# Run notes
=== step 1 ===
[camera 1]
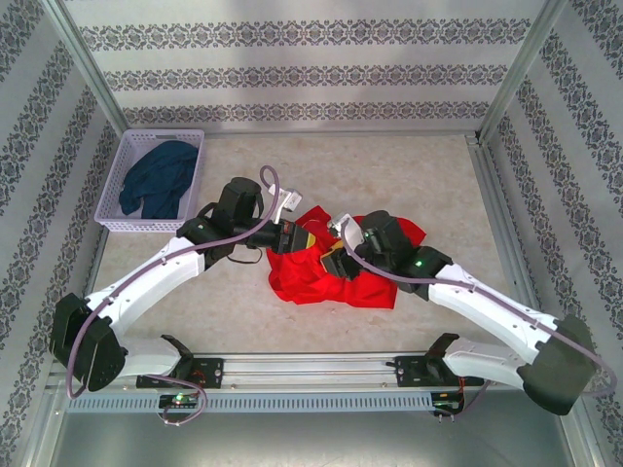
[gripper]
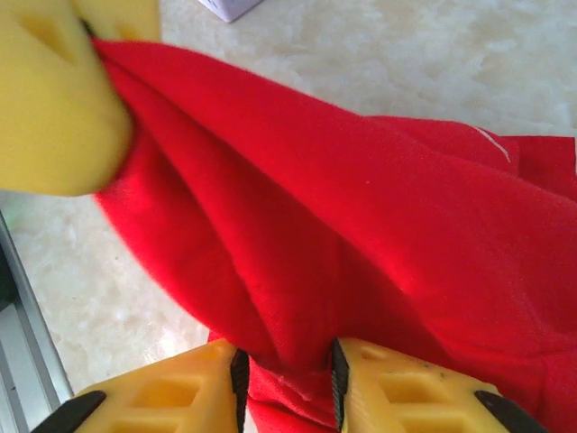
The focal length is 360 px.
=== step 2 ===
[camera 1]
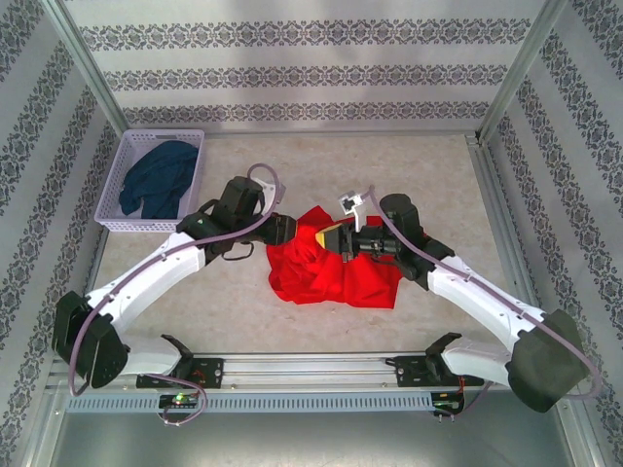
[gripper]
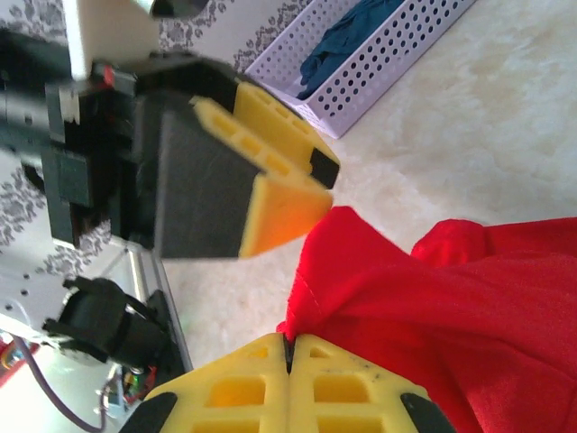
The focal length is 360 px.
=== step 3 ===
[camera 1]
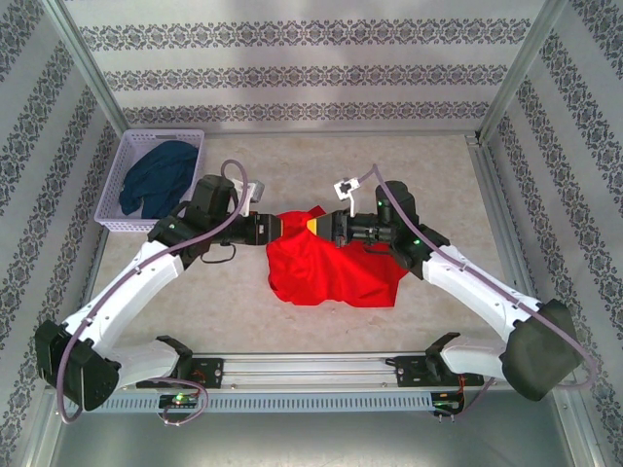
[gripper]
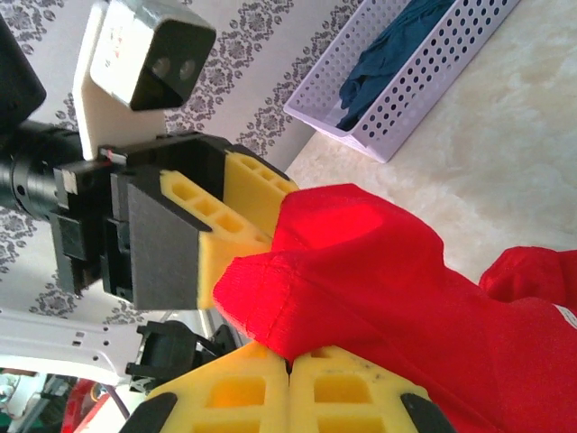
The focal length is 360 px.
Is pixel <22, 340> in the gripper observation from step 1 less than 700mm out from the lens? yes
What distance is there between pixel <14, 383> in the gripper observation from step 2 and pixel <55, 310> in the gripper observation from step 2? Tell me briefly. Just about 474mm.
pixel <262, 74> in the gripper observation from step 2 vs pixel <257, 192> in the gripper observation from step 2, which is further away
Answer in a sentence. Pixel <262, 74> in the gripper observation from step 2 is more distant.
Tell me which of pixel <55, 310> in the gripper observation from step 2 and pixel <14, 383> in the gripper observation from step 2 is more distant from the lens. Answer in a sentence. Pixel <14, 383> in the gripper observation from step 2 is deeper.
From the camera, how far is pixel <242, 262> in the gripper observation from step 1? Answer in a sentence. It's roughly 69mm from the lens.
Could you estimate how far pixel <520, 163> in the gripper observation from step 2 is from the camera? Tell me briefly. Estimated at 320mm.
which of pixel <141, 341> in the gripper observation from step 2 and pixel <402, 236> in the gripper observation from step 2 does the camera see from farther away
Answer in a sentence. Pixel <141, 341> in the gripper observation from step 2 sits farther back.
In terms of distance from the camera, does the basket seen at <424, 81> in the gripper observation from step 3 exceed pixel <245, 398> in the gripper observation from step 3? yes
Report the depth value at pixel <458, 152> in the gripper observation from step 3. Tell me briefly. Somewhere near 414mm.
